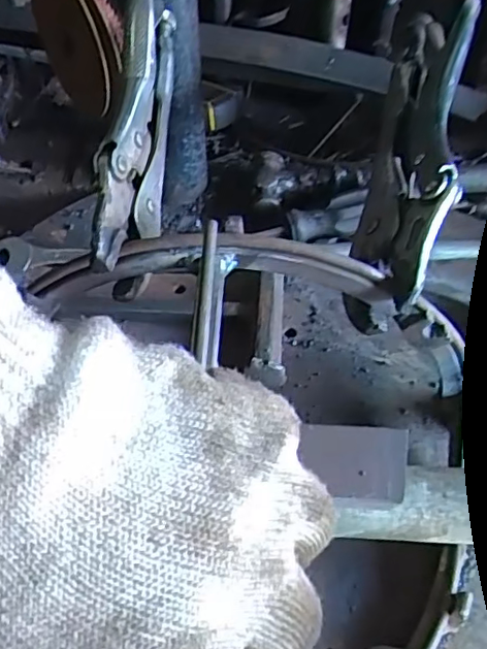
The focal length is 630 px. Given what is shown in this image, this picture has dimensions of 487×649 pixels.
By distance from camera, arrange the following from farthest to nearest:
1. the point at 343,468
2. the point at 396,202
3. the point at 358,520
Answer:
the point at 396,202, the point at 358,520, the point at 343,468

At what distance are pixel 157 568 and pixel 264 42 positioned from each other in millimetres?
464

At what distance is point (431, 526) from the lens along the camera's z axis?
10.73 inches

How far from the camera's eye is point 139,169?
0.297m

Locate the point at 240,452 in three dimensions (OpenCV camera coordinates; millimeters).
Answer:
(-1, 33, 162)

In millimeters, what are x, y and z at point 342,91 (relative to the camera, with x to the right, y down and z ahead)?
(79, -187, 500)

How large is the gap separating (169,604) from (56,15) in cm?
39.9

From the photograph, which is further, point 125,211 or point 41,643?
point 125,211

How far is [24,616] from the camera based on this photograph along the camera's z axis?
13.4 cm

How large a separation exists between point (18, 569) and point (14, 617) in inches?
0.41

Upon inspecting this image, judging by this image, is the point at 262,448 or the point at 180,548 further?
the point at 262,448

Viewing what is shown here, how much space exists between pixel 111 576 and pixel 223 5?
605 mm

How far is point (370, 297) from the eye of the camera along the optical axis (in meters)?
0.278

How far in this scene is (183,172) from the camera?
478 millimetres

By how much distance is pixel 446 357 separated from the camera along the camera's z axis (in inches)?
12.06

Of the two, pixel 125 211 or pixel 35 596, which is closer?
pixel 35 596

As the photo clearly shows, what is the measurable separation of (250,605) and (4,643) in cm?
5.4

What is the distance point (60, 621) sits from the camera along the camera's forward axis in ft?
0.439

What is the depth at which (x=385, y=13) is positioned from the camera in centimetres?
58.7

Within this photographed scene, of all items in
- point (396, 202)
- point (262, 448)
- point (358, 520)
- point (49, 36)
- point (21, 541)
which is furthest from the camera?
point (49, 36)

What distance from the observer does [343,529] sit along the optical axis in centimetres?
27.7

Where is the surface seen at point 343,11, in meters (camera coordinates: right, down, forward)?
(0.092, -0.290, 0.576)

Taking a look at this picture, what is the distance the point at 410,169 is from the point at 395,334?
104 millimetres
